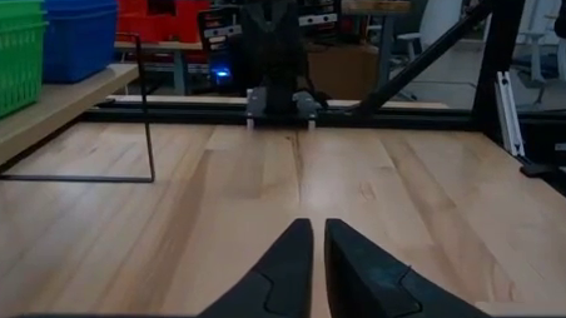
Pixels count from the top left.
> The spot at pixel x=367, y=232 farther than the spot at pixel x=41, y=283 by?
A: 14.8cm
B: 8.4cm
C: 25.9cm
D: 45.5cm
B
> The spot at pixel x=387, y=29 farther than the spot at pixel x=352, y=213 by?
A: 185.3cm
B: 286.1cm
A
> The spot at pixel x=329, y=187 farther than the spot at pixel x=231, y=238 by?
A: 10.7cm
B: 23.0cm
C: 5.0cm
A
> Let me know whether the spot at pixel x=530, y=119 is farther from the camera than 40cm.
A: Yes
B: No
A
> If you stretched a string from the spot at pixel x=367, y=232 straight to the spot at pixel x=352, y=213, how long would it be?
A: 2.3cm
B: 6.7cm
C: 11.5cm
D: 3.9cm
D
